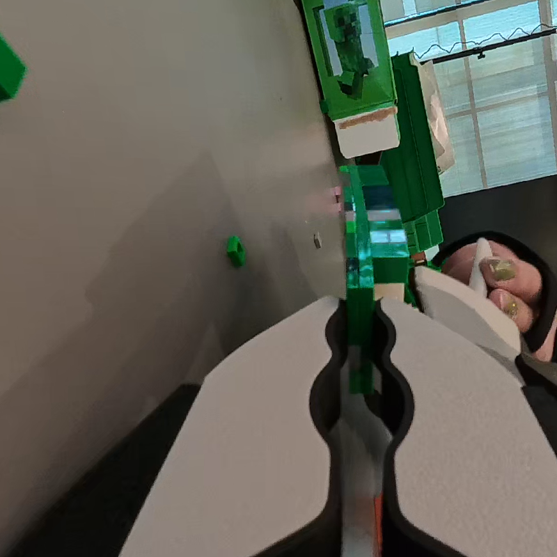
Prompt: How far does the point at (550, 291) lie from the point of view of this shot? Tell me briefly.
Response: Roughly 21.2 centimetres from the viewpoint.

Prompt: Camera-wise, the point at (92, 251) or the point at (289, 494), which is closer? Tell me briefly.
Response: The point at (289, 494) is closer to the camera.

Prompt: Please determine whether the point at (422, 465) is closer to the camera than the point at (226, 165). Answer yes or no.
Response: Yes.

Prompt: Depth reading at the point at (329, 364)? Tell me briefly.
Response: About 9.9 centimetres.

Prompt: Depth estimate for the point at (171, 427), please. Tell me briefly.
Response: 8.7 centimetres or so.

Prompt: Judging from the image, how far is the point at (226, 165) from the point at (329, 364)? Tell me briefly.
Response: Straight line: 12.5 centimetres.

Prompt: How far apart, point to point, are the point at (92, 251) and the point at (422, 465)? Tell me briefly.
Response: Around 7.6 centimetres, point to point.

